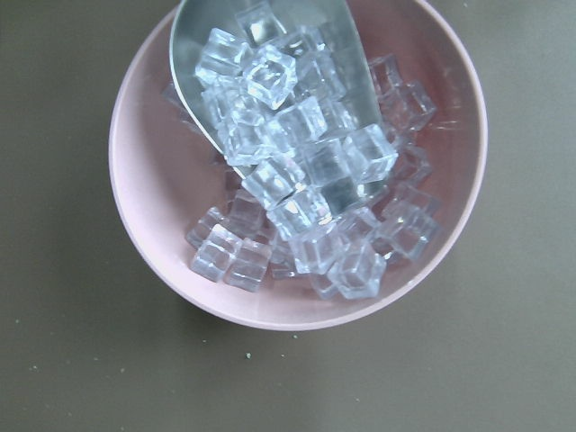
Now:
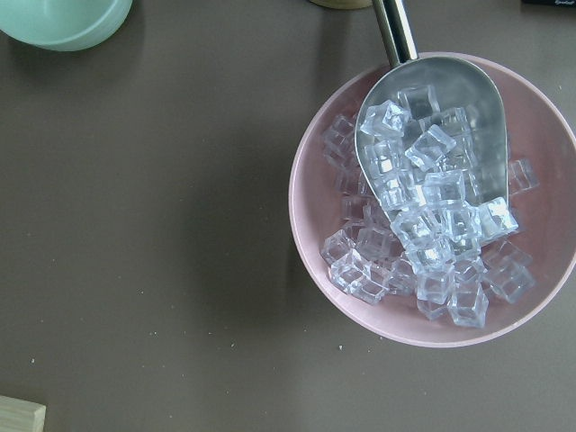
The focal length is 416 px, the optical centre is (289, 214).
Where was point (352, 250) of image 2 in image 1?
[215, 226]
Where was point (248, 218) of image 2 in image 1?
hidden
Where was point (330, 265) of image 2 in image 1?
[197, 250]
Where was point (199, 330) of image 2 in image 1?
[83, 357]
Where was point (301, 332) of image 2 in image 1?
[202, 343]
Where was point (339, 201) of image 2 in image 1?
[221, 177]
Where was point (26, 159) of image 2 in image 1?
out of view
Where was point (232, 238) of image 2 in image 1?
[110, 241]
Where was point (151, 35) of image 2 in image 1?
[4, 33]
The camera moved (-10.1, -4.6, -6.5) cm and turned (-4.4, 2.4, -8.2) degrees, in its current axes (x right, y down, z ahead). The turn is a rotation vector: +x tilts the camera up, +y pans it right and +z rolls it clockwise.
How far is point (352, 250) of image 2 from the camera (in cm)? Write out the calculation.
Match in image 1: (215, 226)
Lens distortion: small
With the camera's turn undone = (215, 226) rotated by (4.4, -2.4, 8.2) degrees = (198, 182)
Parallax in x = 198 − 352 = -154 px
Pixels from centre = 198 − 289 = -91 px
Depth = (focal length × move right − pixels from centre × move ahead) / parallax = (416 × (-10.1) − (-91) × (-6.5)) / (-154) = (-4201.6 − 591.5) / (-154) = -4793.1 / (-154) = 31.1 cm
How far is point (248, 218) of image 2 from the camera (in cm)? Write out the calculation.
Match in image 1: hidden, so can't triangulate
Estimated depth ≈ 38.4 cm
